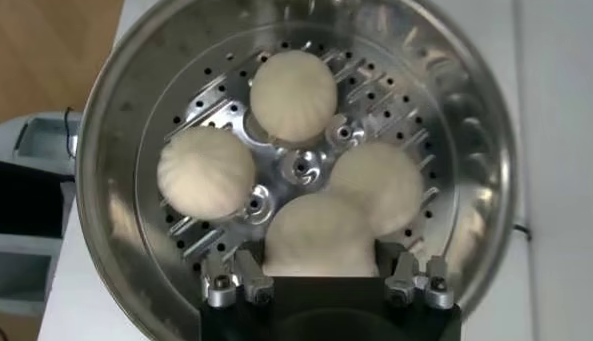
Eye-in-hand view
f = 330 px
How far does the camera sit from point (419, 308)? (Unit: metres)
0.140
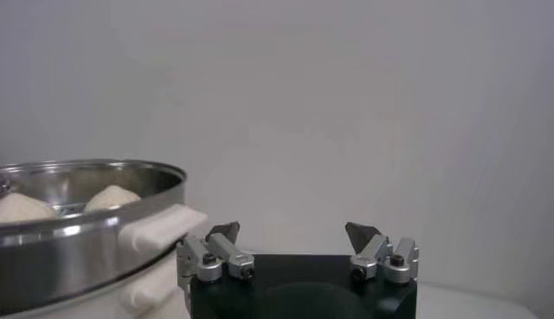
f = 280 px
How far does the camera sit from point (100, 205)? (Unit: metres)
0.374
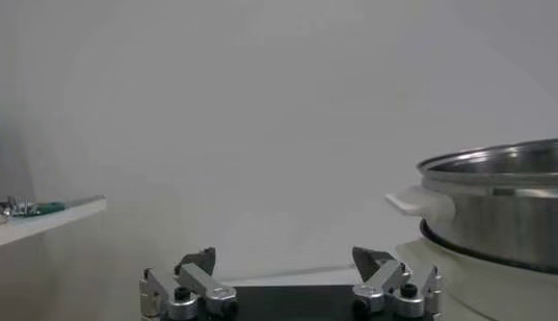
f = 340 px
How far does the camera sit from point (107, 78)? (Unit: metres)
0.674
